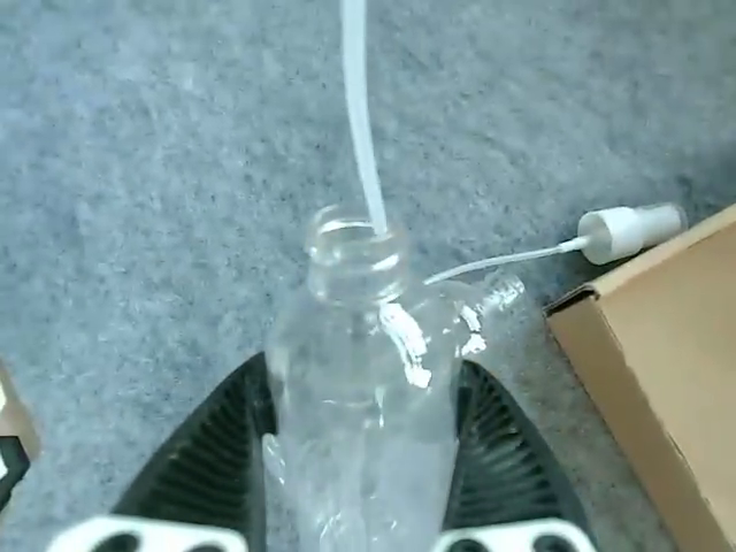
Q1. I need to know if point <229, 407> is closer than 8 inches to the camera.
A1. yes

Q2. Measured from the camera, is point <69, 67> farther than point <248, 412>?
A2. yes

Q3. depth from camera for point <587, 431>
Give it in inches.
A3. 8 inches

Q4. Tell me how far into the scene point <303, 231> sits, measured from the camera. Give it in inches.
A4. 9 inches

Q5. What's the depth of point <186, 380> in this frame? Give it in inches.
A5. 8 inches

